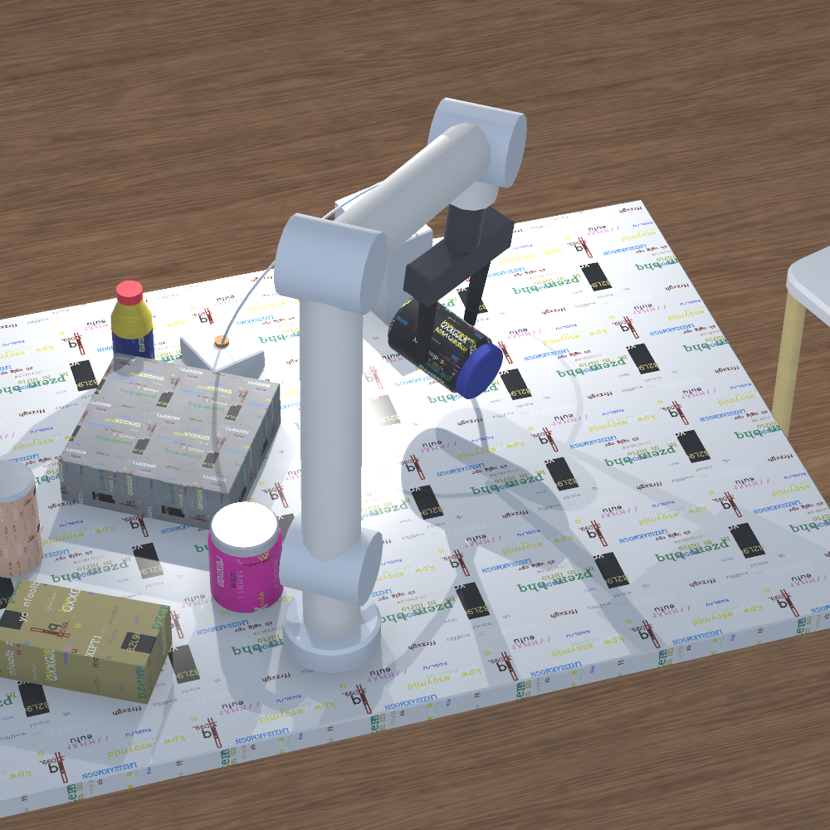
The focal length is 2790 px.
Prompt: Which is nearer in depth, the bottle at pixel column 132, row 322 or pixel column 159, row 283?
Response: bottle at pixel column 132, row 322

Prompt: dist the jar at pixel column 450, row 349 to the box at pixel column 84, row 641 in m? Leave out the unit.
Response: 0.55

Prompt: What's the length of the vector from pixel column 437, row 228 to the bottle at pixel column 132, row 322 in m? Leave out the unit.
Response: 1.49

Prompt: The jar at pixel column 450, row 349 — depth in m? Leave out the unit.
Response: 3.14

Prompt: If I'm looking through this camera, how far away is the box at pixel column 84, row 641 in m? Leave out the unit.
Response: 2.89

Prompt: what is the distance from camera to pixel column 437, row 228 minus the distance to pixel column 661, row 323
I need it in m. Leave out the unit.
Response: 1.26

